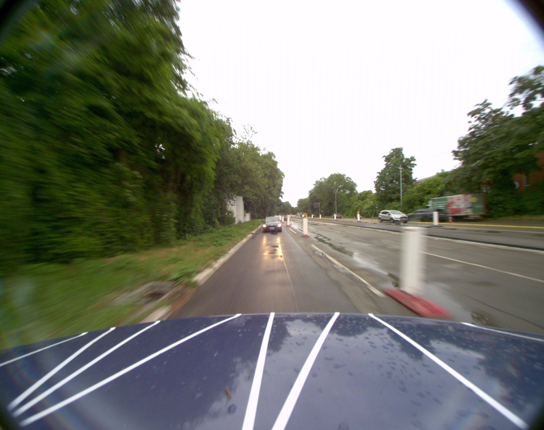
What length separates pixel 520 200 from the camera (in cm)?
1890

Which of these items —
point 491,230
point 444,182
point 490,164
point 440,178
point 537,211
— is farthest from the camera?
point 440,178

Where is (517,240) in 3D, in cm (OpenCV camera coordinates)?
(1176, 112, 920)

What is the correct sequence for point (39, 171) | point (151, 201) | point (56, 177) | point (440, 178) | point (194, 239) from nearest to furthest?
point (39, 171) → point (56, 177) → point (151, 201) → point (194, 239) → point (440, 178)

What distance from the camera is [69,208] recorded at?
5.11 metres

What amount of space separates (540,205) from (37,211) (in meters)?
33.3

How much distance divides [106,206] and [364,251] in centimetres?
975

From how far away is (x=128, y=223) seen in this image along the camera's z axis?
628cm

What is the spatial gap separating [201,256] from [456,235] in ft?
48.0

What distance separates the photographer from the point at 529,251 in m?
7.19

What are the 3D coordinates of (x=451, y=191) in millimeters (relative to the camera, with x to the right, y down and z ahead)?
(24713, -3519, 26515)

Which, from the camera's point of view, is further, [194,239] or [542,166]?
[542,166]

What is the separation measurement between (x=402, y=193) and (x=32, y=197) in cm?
4310

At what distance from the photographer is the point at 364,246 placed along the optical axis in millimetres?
9910

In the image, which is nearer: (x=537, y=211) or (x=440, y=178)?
(x=537, y=211)

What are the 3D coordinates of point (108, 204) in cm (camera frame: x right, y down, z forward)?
(-497, -39, 576)

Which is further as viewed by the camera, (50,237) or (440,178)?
(440,178)

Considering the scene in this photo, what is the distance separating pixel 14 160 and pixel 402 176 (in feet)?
148

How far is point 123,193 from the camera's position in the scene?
5.87m

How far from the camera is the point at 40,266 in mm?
4888

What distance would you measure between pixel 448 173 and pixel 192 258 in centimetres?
3674

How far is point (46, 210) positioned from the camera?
4906mm

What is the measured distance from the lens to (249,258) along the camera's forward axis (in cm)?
750
